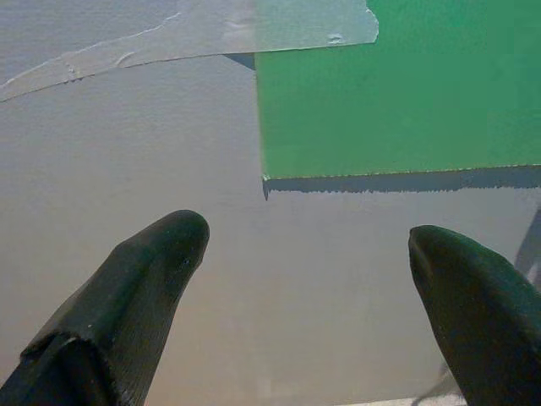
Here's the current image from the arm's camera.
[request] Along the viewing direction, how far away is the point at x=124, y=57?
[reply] approximately 25.0 centimeters
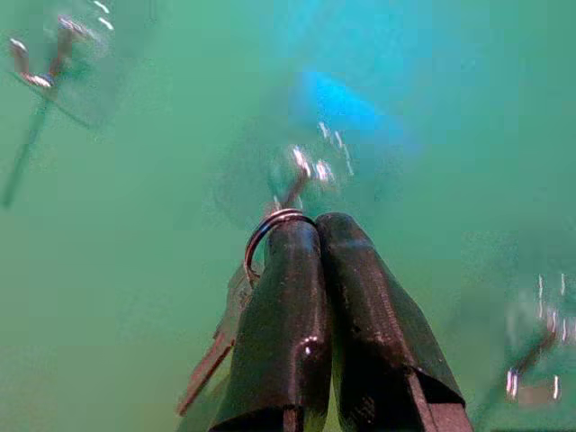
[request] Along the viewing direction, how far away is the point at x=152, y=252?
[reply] approximately 12.6 centimeters
